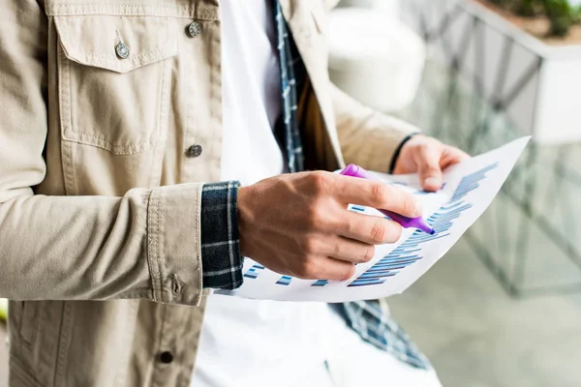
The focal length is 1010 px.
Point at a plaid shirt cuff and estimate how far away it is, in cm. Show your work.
Pixel: (221, 236)
Edges: (219, 183), (222, 288)
Span in the image = √((222 − 219)² + (288 − 183)²) = 105 px
Physical span ≈ 8.9 cm
Distance from the camera = focal length × physical span ÷ span in the image = 1010 × 8.9 ÷ 105 = 85.6 cm
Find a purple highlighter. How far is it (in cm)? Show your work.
Pixel: (390, 214)
Edges: (346, 166), (432, 234)
Span in the image = √((432 − 346)² + (234 − 166)²) = 110 px
Physical span ≈ 9.2 cm
Distance from the camera = focal length × physical span ÷ span in the image = 1010 × 9.2 ÷ 110 = 84.5 cm
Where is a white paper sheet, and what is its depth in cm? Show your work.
Pixel: (412, 245)
Edges: (217, 291), (528, 140)
Span in the image = √((528 − 217)² + (291 − 140)²) = 346 px
Physical span ≈ 31.2 cm
Distance from the camera = focal length × physical span ÷ span in the image = 1010 × 31.2 ÷ 346 = 91.1 cm
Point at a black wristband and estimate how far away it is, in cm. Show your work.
Pixel: (399, 151)
Edges: (389, 172), (415, 132)
Span in the image = √((415 − 389)² + (172 − 132)²) = 48 px
Physical span ≈ 5.4 cm
Distance from the camera = focal length × physical span ÷ span in the image = 1010 × 5.4 ÷ 48 = 113.6 cm
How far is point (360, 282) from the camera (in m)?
0.901
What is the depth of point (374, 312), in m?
1.144
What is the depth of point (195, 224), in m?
0.848
